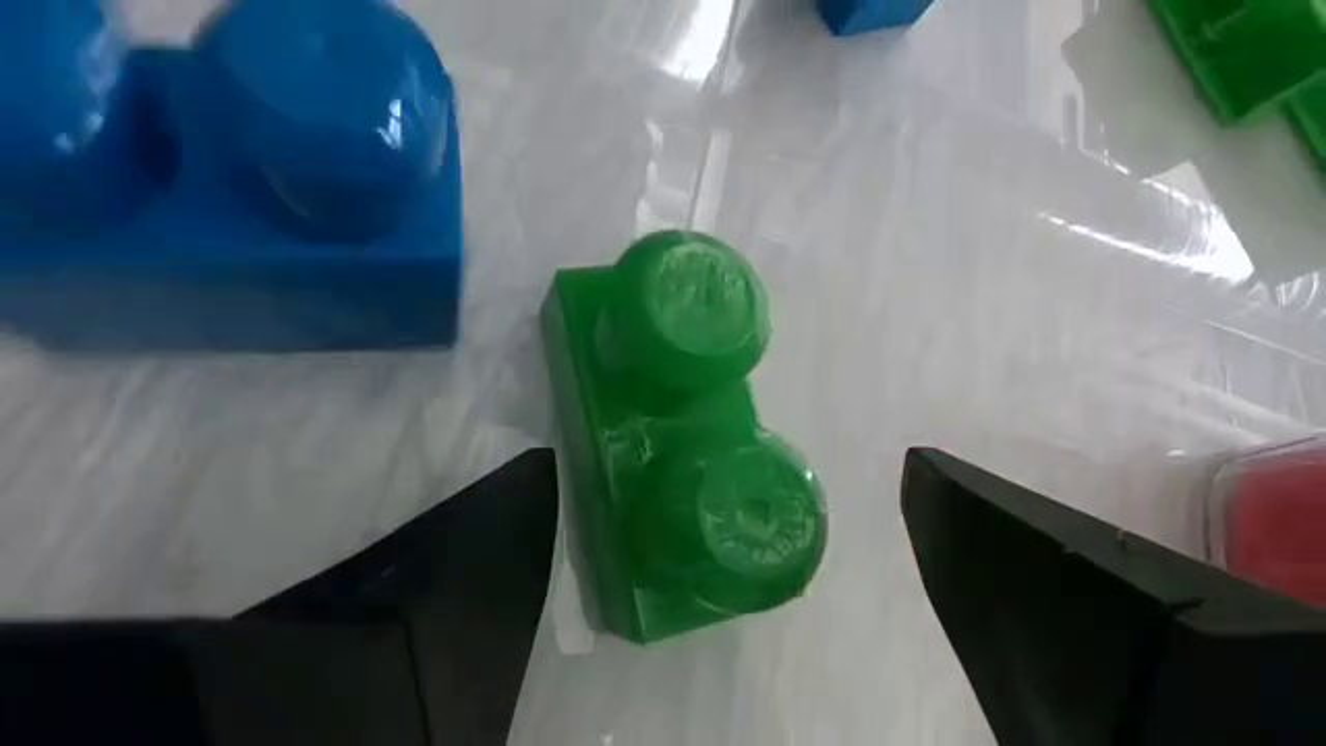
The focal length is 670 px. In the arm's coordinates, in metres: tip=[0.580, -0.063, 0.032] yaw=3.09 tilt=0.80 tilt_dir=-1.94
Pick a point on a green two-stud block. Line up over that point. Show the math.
Green two-stud block: at (680, 432)
Going straight down, the gripper lands at: (724, 487)
Error right in the picture ≈ -0.009 m
Error up in the picture ≈ 0.007 m
Picture right, in the arm's axes = (cos(yaw), sin(yaw)) = (cos(3.09), sin(3.09)) = (-0.999, 0.052)
Picture up, in the arm's axes = (-sin(yaw), cos(yaw)) = (-0.052, -0.999)
Move = error right × picture right + error up × picture up = -0.009 × (-0.999, 0.052) + 0.007 × (-0.052, -0.999) = (0.009, -0.007) m
Target = tip + move = (0.580, -0.063) + (0.009, -0.007) = (0.589, -0.070) m
Distance to move = √(0.009² + (-0.007)²) = 0.011 m
Already lined up (within 0.02 m)? 0.011 < 0.02, so yes
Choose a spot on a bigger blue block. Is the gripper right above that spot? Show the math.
Bigger blue block: at (228, 197)
Going straight down, the gripper lands at: (724, 487)
Error right in the picture ≈ -0.073 m
Error up in the picture ≈ 0.026 m
Picture right, in the arm's axes = (cos(yaw), sin(yaw)) = (cos(3.09), sin(3.09)) = (-0.999, 0.052)
Picture up, in the arm's axes = (-sin(yaw), cos(yaw)) = (-0.052, -0.999)
Move = error right × picture right + error up × picture up = -0.073 × (-0.999, 0.052) + 0.026 × (-0.052, -0.999) = (0.072, -0.030) m
Target = tip + move = (0.580, -0.063) + (0.072, -0.030) = (0.652, -0.093) m
Distance to move = √(0.072² + (-0.030)²) = 0.078 m
Lined up (within 0.02 m)? 0.078 ≥ 0.02, so no
